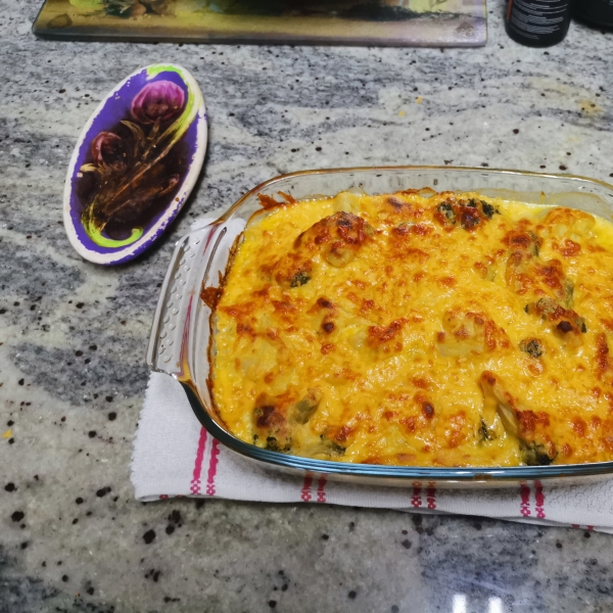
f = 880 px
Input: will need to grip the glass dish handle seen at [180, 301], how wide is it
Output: Something like 22 millimetres.
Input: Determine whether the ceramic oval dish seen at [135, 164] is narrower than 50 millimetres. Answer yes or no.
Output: No
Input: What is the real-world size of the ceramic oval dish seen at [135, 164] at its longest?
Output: 158 millimetres or so.
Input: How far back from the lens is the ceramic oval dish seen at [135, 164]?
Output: I'd estimate 650 millimetres.
